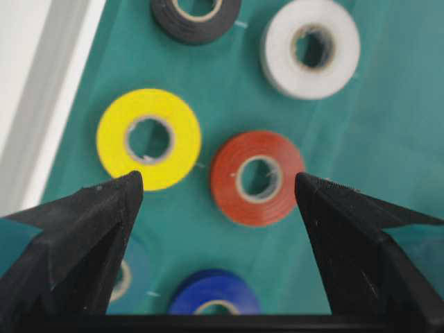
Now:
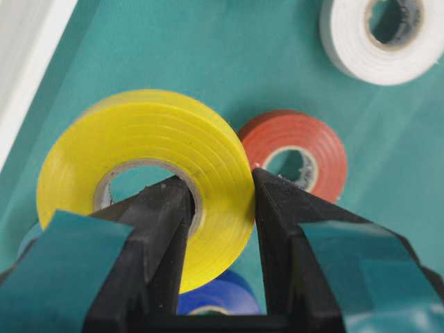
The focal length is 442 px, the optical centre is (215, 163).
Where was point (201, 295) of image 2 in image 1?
[208, 292]
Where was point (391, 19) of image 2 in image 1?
[314, 50]
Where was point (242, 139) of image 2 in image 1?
[218, 156]
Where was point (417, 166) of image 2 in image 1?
[363, 159]
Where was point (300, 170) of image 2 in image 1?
[268, 175]
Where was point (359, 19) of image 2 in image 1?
[288, 53]
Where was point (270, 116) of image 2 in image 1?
[237, 135]
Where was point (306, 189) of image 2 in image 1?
[276, 189]
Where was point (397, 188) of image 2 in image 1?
[351, 180]
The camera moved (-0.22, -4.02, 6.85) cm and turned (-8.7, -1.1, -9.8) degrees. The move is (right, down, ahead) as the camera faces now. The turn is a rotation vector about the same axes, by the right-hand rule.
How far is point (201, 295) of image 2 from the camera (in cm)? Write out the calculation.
In image 1: (208, 292)
Lens distortion: small
Corrected for the turn = (208, 292) rotated by (8.7, 1.1, 9.8) degrees = (201, 220)
Disparity in y = 220 - 295 = -75 px
Pixels from centre = 220 - 163 = 57 px
Depth = (focal length * move down - pixels from centre * move ahead) / disparity = (442 * (-4.02) - 57 * 6.85) / (-75) = (-1776.84 - 390.45) / (-75) = -2167.29 / (-75) = 28.9 cm
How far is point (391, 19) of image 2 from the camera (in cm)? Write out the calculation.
In image 1: (314, 50)
Lens distortion: small
Corrected for the turn = (314, 50) rotated by (8.7, 1.1, 9.8) degrees = (353, -5)
Disparity in x = 353 - 391 = -38 px
Pixels from centre = 353 - 215 = 138 px
Depth = (focal length * move right - pixels from centre * move ahead) / disparity = (442 * (-0.22) - 138 * 6.85) / (-38) = (-97.24 - 945.3) / (-38) = -1042.54 / (-38) = 27.4 cm
